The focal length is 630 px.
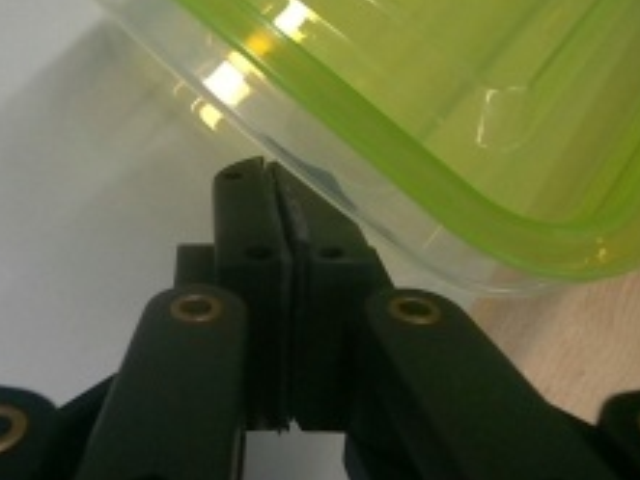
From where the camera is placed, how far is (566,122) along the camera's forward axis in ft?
0.55

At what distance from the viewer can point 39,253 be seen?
11.1 cm

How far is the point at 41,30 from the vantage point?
0.410 feet

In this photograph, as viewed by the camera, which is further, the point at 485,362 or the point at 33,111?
the point at 33,111

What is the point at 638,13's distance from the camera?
0.631 ft

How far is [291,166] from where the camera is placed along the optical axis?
0.410 feet

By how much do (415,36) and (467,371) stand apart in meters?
0.11

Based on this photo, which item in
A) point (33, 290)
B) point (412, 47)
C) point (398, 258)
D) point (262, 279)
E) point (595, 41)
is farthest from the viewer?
point (595, 41)

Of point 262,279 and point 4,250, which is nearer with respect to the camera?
point 262,279

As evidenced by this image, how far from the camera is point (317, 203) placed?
10.0cm

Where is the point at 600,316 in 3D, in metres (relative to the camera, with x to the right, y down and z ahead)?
(0.068, 0.019, 0.167)

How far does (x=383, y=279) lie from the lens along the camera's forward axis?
0.283 ft

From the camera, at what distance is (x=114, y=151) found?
4.81 inches

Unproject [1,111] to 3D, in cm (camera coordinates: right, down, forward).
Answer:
(-6.3, -2.6, 11.6)

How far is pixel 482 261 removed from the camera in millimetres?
134

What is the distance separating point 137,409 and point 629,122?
15.9cm

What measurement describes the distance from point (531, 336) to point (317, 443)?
2.55 inches

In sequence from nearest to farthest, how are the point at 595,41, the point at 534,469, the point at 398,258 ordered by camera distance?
1. the point at 534,469
2. the point at 398,258
3. the point at 595,41

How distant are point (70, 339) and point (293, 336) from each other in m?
0.05

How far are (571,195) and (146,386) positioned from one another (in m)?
0.12

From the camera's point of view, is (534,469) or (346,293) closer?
(534,469)

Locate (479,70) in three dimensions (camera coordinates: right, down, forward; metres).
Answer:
(0.039, -0.042, 0.163)

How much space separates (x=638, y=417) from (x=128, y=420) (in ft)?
0.16
